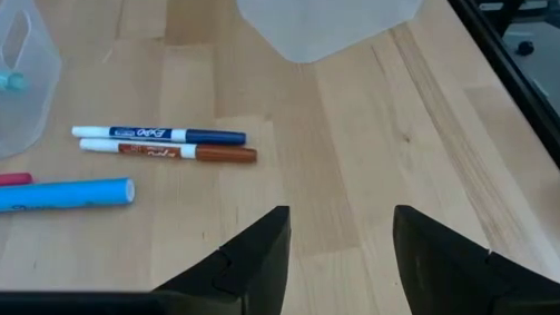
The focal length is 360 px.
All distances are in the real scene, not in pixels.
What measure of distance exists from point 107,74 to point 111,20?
3.23 inches

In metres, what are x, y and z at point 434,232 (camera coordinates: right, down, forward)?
(0.037, 0.018, 0.082)

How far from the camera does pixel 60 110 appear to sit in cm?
31.9

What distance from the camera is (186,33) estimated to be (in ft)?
1.241

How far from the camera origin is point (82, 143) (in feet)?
0.958

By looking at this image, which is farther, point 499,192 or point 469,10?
point 469,10

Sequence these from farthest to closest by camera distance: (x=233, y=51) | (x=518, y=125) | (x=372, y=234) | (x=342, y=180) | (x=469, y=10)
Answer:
(x=469, y=10), (x=233, y=51), (x=518, y=125), (x=342, y=180), (x=372, y=234)

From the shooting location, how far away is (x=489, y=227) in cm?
25.3

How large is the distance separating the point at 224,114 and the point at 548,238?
273 millimetres

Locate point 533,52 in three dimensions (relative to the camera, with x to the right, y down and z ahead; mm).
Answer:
(1175, -486, 1563)

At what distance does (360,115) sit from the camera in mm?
315

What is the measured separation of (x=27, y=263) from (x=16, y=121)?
0.104 metres

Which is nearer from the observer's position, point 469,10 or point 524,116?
point 524,116

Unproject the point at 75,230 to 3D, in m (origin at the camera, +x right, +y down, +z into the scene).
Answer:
(-0.139, 0.050, 0.258)

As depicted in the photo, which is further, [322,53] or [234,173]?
[322,53]

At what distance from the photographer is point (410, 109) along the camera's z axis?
31.9 centimetres

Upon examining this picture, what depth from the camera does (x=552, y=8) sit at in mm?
1007

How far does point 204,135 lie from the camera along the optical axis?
28.9 centimetres

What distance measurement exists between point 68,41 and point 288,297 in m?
0.326

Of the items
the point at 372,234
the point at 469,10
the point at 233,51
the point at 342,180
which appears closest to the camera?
the point at 372,234

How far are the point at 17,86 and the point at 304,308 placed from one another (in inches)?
10.07

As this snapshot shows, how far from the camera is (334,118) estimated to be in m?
0.313

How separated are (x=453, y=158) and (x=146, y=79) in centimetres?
28.0
